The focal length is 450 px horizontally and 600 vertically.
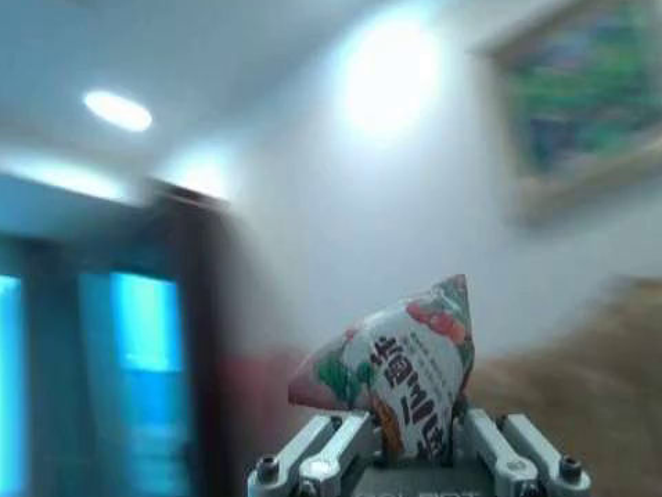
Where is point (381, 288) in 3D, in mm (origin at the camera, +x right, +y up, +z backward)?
(265, -155, -2312)

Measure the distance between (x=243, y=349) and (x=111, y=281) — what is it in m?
0.97

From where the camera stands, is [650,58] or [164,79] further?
[164,79]

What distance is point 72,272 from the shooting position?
323.4 cm

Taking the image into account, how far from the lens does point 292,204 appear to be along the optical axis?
8.852ft

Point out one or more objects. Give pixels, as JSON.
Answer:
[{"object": "colourful snack wrapper", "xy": [396, 370]}]

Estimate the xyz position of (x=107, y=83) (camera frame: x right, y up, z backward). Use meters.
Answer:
(-1.254, 0.698, -2.707)

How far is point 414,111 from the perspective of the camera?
2.30 metres

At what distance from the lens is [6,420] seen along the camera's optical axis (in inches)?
128.26

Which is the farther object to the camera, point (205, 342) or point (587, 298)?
point (205, 342)

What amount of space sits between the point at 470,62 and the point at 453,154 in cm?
34.4

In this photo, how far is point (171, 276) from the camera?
264.0cm

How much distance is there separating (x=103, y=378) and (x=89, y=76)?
137.2cm

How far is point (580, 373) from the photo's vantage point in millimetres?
1532

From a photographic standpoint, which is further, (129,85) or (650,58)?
(129,85)

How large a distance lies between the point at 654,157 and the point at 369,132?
134.4cm

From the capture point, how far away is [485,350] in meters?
1.98

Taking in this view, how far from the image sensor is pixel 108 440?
2.86m
